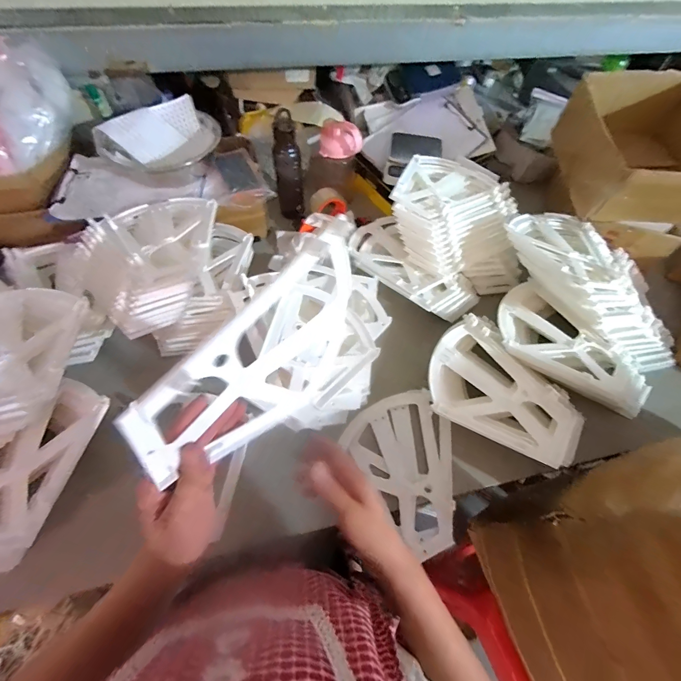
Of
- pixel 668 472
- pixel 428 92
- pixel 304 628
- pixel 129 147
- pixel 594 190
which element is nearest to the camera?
pixel 304 628

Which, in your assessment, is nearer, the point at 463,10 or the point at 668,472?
the point at 668,472

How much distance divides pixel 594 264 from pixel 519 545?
57.4 centimetres

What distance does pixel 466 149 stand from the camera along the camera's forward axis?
845 mm

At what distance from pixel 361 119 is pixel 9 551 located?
115.5cm

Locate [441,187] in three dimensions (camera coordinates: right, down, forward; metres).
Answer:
(0.220, -0.335, 0.689)

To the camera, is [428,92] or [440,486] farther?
[428,92]

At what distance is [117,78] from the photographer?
71.0 cm

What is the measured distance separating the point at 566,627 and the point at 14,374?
99.1 cm

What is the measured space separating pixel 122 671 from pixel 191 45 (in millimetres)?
1051

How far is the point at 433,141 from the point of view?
844 millimetres

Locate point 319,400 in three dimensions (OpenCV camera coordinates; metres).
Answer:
(-0.032, 0.091, 0.481)

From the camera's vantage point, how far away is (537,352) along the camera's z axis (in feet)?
1.90

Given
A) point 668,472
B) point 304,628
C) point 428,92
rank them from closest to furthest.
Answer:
point 304,628 < point 668,472 < point 428,92

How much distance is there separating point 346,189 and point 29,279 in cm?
78.2

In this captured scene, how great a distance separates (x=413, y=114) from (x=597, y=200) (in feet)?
1.79

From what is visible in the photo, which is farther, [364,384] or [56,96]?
[56,96]

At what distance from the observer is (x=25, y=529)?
0.42m

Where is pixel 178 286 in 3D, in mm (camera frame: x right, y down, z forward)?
(-279, -93, 542)

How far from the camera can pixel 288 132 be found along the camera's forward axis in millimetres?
695

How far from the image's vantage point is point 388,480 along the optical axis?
533mm

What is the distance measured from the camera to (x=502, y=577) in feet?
2.21

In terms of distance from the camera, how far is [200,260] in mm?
547
